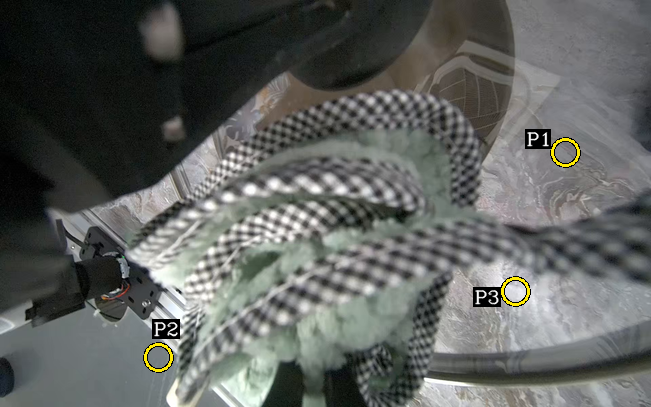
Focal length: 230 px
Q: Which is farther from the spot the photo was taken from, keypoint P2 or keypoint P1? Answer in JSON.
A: {"result": "keypoint P2"}
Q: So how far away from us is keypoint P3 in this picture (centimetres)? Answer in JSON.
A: {"result_cm": 26.7}
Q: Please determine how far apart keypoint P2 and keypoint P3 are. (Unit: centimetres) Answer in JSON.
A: {"result_cm": 55.3}
